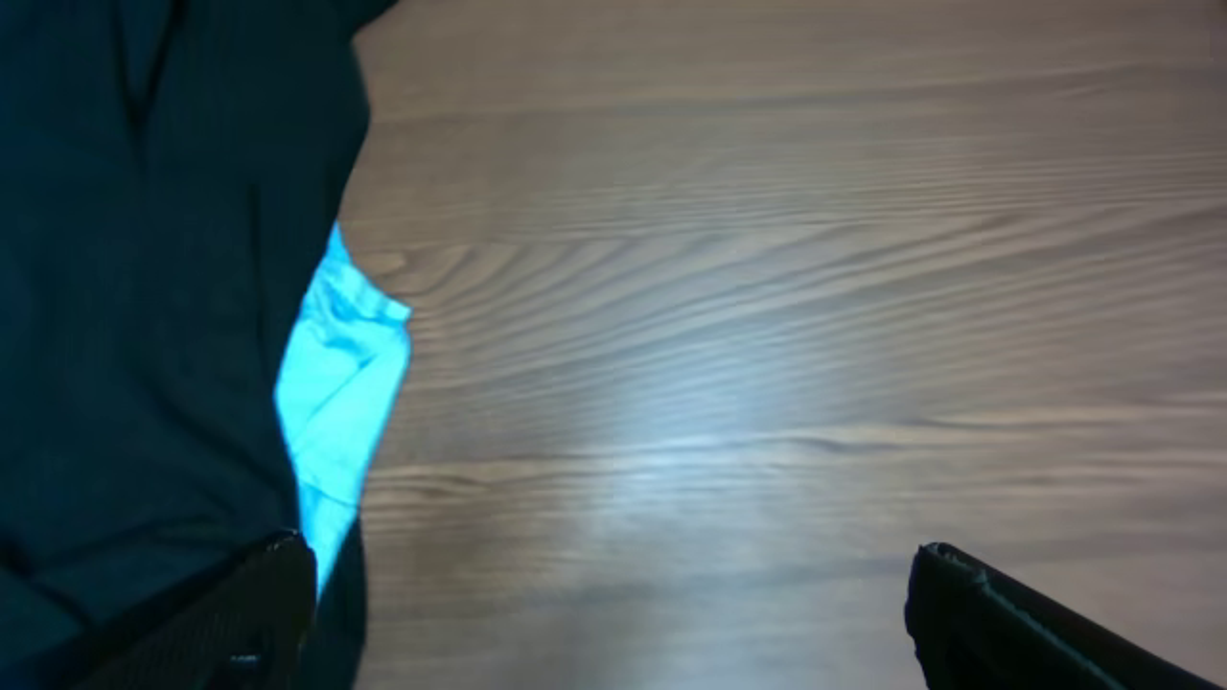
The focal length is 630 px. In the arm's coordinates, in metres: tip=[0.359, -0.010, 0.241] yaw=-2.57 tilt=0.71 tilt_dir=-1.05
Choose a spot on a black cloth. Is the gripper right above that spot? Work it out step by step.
Black cloth: at (185, 102)
Spot straight below the gripper: (590, 522)
Offset right in the picture: about -0.243 m
Offset up in the picture: about 0.232 m
Picture right, in the arm's axes = (cos(yaw), sin(yaw)) = (cos(-2.57), sin(-2.57)) = (-0.841, -0.541)
Picture up, in the arm's axes = (-sin(yaw), cos(yaw)) = (0.541, -0.841)
Move = offset right * picture right + offset up * picture up = -0.243 * (-0.841, -0.541) + 0.232 * (0.541, -0.841) = (0.330, -0.064) m
Goal = tip + move = (0.359, -0.010) + (0.330, -0.064) = (0.689, -0.074) m
Length of the move = sqrt(0.330^2 + (-0.064)^2) = 0.336 m
Lined up (within 0.02 m)? 0.336 >= 0.02, so no
